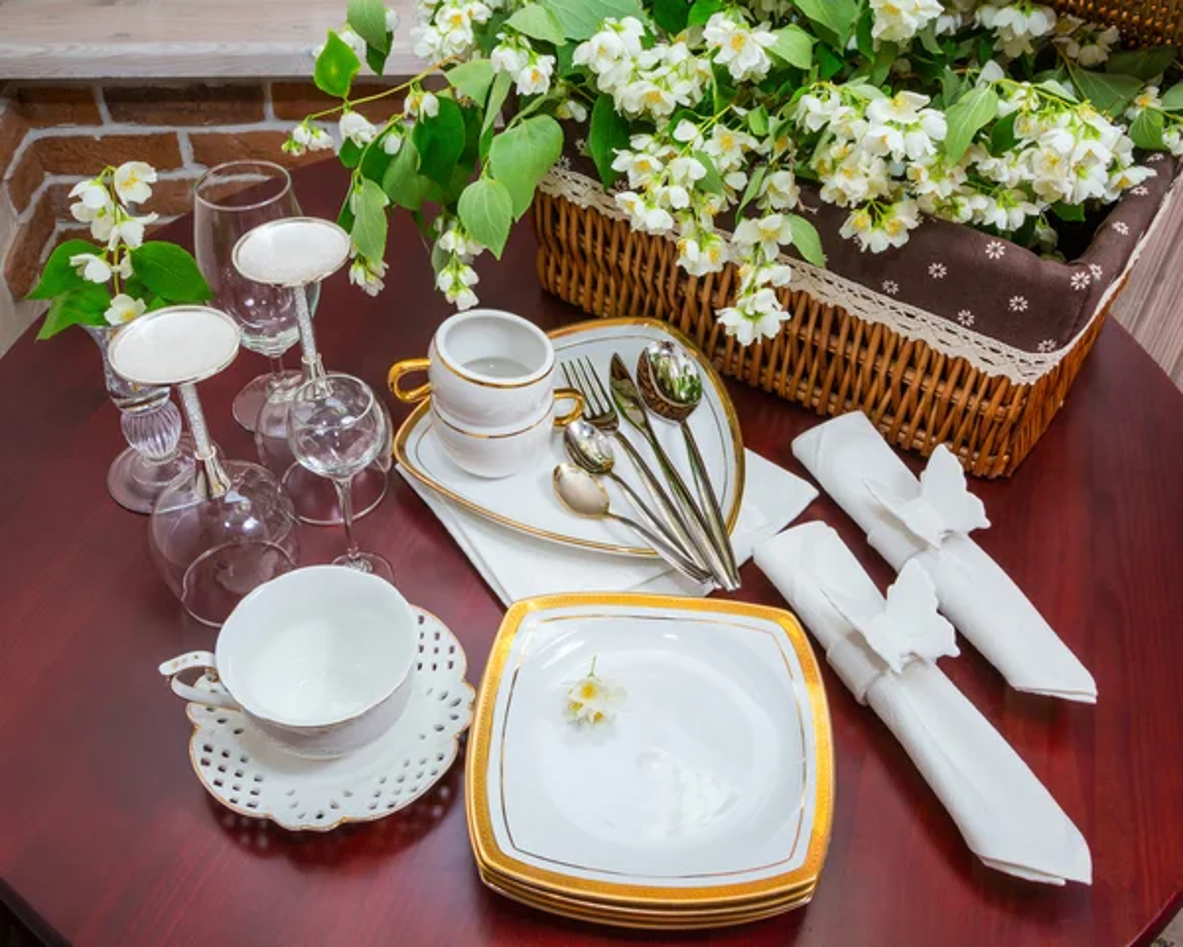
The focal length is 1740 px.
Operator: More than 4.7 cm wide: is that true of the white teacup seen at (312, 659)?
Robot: yes
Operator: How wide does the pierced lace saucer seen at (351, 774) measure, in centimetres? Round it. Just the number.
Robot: 14
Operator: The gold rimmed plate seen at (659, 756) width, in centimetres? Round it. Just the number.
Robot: 19
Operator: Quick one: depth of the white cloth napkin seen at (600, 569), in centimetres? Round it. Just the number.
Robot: 101
